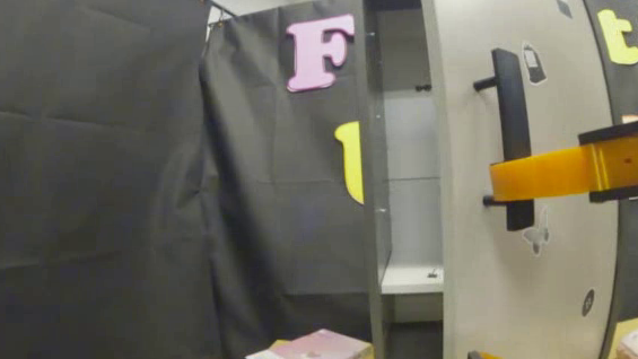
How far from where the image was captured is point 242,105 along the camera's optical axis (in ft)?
4.14

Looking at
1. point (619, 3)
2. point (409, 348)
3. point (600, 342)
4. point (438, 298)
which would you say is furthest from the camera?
point (619, 3)

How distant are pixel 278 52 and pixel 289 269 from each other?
2.904 feet

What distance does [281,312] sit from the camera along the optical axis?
111.4 centimetres

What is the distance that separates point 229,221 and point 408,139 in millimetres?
710

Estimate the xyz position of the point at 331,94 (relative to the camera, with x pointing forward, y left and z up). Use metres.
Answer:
(1.189, -0.038, 0.327)

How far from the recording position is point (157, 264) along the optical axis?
1014 mm

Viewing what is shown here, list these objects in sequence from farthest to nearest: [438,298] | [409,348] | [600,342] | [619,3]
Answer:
[619,3]
[438,298]
[409,348]
[600,342]

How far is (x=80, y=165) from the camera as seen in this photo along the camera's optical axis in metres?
0.82

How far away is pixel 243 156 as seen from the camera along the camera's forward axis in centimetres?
120.5

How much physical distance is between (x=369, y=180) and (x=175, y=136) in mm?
881

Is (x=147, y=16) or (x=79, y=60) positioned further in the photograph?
(x=147, y=16)

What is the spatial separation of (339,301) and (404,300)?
1.167 feet

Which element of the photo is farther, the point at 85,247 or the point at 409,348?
the point at 85,247

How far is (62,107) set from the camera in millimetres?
765

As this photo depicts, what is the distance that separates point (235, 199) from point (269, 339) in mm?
557

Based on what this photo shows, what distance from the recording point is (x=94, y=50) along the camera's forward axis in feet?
2.78

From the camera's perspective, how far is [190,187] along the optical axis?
1156mm

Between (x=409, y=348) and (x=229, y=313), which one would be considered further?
(x=229, y=313)

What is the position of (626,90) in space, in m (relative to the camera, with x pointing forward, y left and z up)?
(0.886, -1.061, 0.355)

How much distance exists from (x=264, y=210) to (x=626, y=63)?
1.43 m

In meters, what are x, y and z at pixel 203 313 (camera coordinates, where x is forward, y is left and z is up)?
(1.082, 0.392, -0.499)

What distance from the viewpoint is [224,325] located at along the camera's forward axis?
3.697ft
